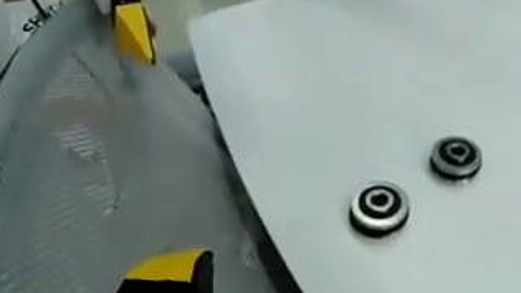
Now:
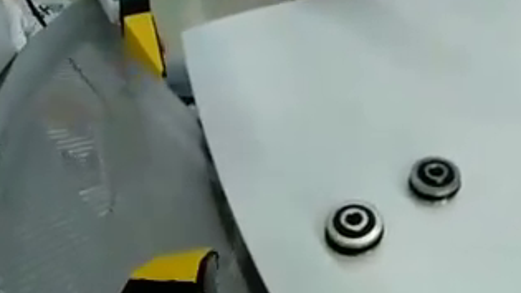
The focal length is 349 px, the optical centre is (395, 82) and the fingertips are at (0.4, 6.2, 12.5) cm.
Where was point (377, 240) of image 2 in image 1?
[403, 222]
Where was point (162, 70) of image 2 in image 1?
[152, 57]
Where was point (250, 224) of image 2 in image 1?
[270, 210]
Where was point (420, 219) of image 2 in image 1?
[444, 199]
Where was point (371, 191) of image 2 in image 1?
[393, 171]
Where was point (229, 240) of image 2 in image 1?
[246, 230]
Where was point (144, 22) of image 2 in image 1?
[135, 11]
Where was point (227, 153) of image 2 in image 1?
[242, 141]
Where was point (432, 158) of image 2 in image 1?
[453, 137]
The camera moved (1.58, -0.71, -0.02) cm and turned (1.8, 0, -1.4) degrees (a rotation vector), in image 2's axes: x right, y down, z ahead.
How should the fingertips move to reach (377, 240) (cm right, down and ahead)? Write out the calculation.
In image 1: (403, 222)
Lens distortion: significant, but it mostly cancels in the depth
Without the rotation = (403, 222) rotated by (-1.8, 0, 1.4) degrees = (400, 235)
Shift in x = 400 - 377 = 23 px
Pixels from centre = 400 - 395 = 5 px
Depth = (focal length * move right - pixels from centre * move ahead) / shift = (349 * 1.58 - 5 * (-0.02)) / 23 = (551.42 - (-0.1)) / 23 = 551.52 / 23 = 24.0 cm
Right of the camera: about -1.3 cm
Down from the camera: about 11.7 cm
From the fingertips = (right, down, depth) - fingertips = (-1.3, 11.7, 24.0) - (0.4, 6.2, 12.5) = (-1.7, 5.5, 11.5) cm
Between the fingers? no
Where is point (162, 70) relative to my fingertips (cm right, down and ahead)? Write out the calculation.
In image 1: (152, 57)
Lens distortion: too large to triangulate
Depth by eye: about 19.3 cm
Right of the camera: about -15.3 cm
Down from the camera: about -0.8 cm
From the fingertips = (right, down, depth) - fingertips = (-15.3, -0.8, 19.3) - (0.4, 6.2, 12.5) = (-15.7, -7.0, 6.8) cm
Between the fingers? no
